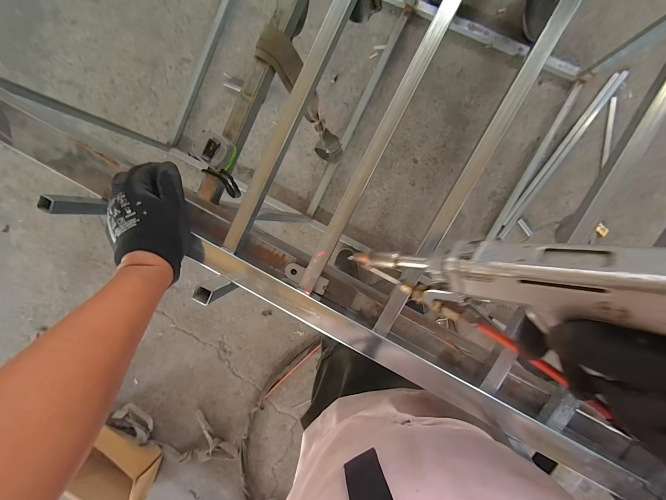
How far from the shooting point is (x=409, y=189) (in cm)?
123.9

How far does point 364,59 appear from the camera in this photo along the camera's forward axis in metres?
1.214

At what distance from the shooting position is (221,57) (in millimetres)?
1304

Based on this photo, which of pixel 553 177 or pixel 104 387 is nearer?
pixel 104 387

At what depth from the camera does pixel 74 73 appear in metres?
1.425

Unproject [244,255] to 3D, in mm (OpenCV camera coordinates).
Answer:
(-119, 7, 380)

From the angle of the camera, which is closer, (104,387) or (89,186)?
(104,387)

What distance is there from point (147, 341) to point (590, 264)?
177.2cm

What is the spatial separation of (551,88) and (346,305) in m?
1.354

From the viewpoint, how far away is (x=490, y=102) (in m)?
1.133

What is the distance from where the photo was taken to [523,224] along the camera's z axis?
117.6 centimetres

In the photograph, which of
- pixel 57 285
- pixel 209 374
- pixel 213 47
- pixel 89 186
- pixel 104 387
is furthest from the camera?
pixel 57 285

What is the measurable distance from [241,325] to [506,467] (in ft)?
4.315

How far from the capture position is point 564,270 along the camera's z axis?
0.528ft

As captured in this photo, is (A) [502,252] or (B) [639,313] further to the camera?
(A) [502,252]

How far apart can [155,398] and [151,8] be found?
195.4cm

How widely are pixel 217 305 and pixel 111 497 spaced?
3.591ft

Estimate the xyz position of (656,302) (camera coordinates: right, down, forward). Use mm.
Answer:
(161, 26, 139)

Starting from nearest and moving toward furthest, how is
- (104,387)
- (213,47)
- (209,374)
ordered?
(104,387) → (213,47) → (209,374)

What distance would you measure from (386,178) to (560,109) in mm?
728

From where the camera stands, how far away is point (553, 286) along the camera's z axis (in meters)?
0.168

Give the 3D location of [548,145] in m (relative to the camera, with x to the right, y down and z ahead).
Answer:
(0.872, -0.424, 1.133)

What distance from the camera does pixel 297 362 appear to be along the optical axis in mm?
1377
